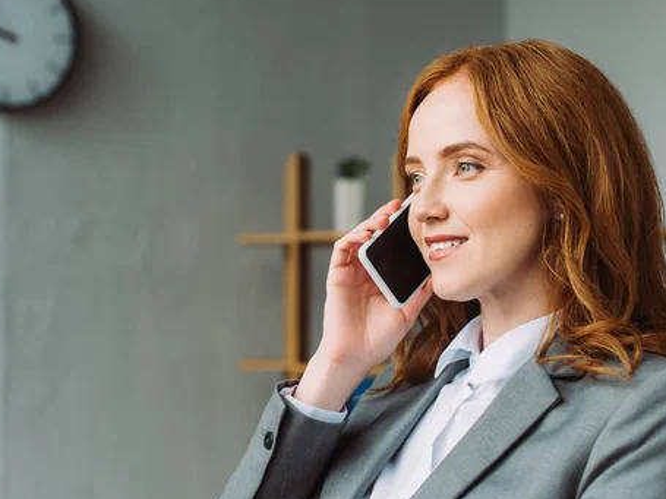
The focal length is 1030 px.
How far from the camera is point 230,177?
378cm

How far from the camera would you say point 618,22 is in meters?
4.03

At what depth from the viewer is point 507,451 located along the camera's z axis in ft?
3.99

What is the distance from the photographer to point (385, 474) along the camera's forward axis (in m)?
1.44

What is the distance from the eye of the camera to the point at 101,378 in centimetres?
353

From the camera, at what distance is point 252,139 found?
3817 millimetres

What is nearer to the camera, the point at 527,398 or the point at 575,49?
the point at 527,398

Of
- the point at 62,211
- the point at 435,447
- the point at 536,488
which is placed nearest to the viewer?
the point at 536,488

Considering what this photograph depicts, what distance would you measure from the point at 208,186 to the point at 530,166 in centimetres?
257

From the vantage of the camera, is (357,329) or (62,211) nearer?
(357,329)

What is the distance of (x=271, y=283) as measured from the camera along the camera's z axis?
12.6 feet

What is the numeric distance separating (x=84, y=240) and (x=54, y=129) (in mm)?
383

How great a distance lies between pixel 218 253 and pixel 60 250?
1.85ft

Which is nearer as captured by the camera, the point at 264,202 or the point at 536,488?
the point at 536,488

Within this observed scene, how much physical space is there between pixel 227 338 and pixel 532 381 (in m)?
2.58

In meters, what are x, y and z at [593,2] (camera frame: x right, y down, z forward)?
(1.04, -0.98, 4.08)

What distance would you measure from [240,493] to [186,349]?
7.40 feet

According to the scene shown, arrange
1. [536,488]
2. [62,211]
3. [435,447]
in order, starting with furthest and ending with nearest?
[62,211] > [435,447] > [536,488]

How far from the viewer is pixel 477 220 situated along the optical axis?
132 cm

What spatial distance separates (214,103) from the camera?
12.4 ft

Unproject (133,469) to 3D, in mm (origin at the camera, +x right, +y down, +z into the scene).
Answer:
(-684, 755, 3570)

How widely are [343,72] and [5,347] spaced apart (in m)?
1.60

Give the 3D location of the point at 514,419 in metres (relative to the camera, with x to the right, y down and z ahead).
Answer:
(0.22, 0.20, 1.23)
